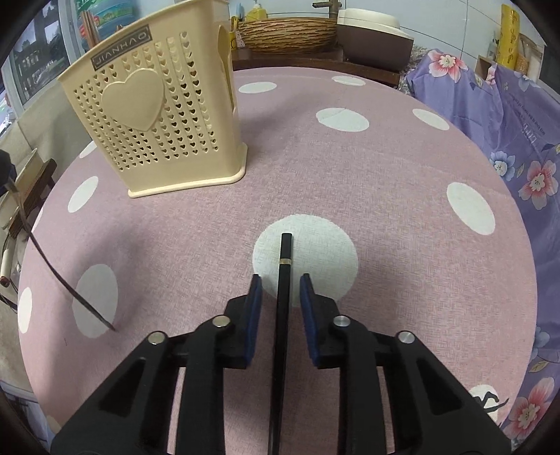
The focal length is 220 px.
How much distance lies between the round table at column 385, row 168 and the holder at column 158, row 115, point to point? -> 0.20 meters.
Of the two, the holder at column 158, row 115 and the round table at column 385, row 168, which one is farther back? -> The round table.
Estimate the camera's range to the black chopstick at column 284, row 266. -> 0.13 meters.
